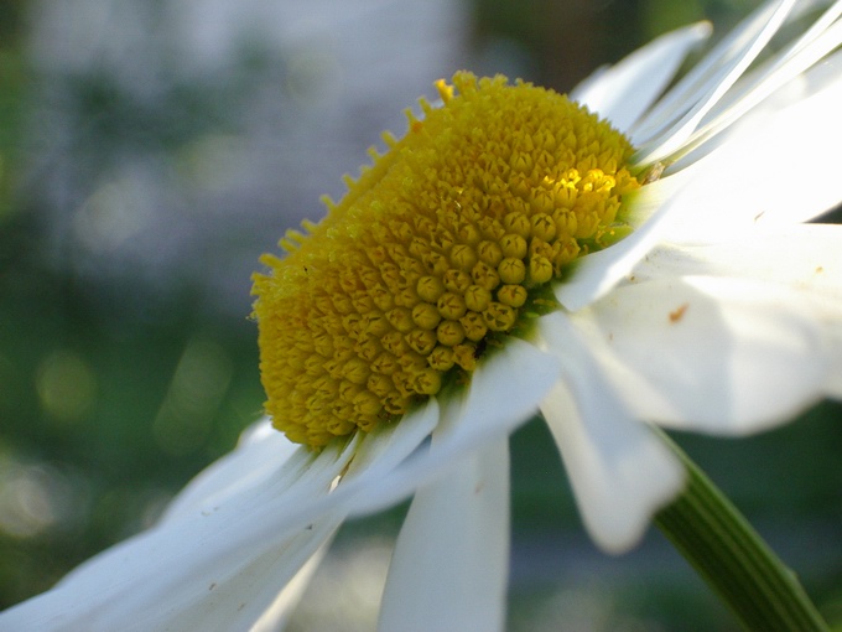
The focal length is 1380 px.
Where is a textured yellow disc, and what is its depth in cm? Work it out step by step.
Pixel: (432, 255)
Edge pixels: (269, 404), (592, 114)
Size in pixels = √((592 − 269)² + (404 − 114)²) = 434 px
True size ≈ 1.8 cm
Depth = focal length × true size / size in pixels = 1380 × 1.8 / 434 = 5.7 cm
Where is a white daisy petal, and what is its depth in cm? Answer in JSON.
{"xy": [708, 351], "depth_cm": 4.6}
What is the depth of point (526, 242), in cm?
5.7
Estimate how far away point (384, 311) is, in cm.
5.9
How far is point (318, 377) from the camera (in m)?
0.061
